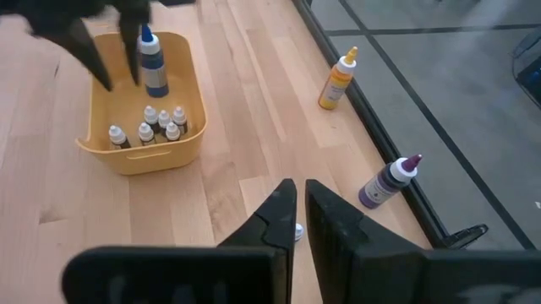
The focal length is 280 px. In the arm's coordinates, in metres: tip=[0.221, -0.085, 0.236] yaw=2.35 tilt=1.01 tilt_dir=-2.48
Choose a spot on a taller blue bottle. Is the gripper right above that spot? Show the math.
Taller blue bottle: at (153, 63)
Where the gripper would land: (238, 298)
Error right in the image ≈ -0.147 m
Error up in the image ≈ 0.277 m
Image right, in the arm's axes = (cos(yaw), sin(yaw)) = (cos(2.35), sin(2.35)) = (-0.703, 0.711)
Image up, in the arm's axes = (-sin(yaw), cos(yaw)) = (-0.711, -0.703)
Move = error right × image right + error up × image up = -0.147 × (-0.703, 0.711) + 0.277 × (-0.711, -0.703) = (-0.094, -0.299) m
Target = tip + move = (0.221, -0.085) + (-0.094, -0.299) = (0.127, -0.384) m
Length of the move = √((-0.094)² + (-0.299)²) = 0.313 m
Lined up (within 0.02 m)? 0.313 ≥ 0.02, so no
